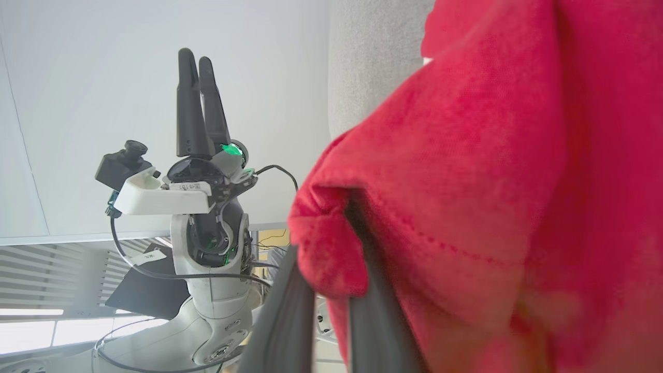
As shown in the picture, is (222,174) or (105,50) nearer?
(222,174)

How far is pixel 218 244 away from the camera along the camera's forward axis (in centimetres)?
25.2

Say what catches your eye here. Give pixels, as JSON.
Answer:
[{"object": "cloth", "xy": [465, 181]}]

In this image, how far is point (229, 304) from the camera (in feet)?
0.970

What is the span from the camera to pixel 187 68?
0.205 m

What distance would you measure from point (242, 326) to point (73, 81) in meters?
0.737

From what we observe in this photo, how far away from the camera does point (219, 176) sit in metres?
0.214

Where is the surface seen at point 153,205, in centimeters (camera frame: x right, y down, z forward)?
(-13.8, 1.8, 19.5)

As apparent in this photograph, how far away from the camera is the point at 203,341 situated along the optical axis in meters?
0.309

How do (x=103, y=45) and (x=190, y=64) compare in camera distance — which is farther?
(x=103, y=45)

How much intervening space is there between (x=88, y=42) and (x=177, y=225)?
67.0 centimetres

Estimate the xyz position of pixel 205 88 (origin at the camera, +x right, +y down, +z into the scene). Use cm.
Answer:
(-10.8, -8.2, 21.7)

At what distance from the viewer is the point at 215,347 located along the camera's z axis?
0.313m

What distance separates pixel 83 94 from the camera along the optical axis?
0.604 meters

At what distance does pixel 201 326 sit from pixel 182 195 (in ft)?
0.684

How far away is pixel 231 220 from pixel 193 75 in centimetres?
13.3

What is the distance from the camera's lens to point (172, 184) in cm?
19.9

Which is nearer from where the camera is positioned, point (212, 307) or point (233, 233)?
point (233, 233)
